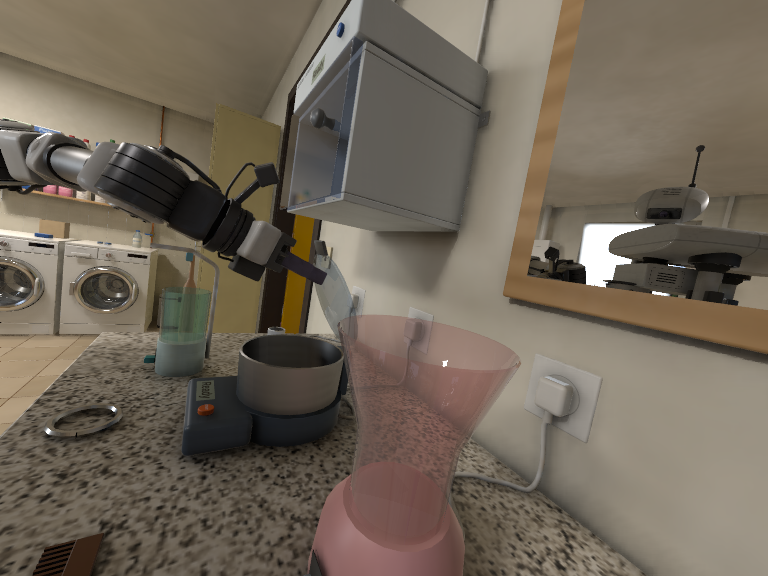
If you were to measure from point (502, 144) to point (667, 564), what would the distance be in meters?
0.554

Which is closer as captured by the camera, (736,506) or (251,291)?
(736,506)

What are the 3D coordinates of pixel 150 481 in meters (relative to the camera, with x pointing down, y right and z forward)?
(0.200, -0.242, 0.307)

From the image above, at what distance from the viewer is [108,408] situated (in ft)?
1.327

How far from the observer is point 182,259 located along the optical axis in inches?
139.43

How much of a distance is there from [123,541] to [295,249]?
1916 millimetres

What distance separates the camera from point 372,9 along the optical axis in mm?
408

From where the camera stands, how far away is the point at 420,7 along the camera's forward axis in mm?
743

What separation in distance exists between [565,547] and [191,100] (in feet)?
13.165

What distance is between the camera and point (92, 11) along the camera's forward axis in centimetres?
189.0

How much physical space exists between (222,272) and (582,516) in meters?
2.191

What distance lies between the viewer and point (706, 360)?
0.911 ft

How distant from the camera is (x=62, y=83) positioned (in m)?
2.828

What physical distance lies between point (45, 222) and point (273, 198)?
2398 mm

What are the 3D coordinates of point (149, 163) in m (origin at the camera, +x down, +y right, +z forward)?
(-0.121, -0.228, 0.288)

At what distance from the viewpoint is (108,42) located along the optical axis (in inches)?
86.66

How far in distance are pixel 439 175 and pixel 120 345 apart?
0.726m

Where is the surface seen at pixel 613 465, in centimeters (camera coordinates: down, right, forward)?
(19.8, 25.5, 33.0)

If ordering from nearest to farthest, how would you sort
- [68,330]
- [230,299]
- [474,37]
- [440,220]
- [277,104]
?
1. [440,220]
2. [474,37]
3. [230,299]
4. [277,104]
5. [68,330]

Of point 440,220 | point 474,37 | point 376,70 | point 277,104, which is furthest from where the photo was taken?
point 277,104

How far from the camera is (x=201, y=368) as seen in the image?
0.565m

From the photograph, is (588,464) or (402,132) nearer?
(588,464)
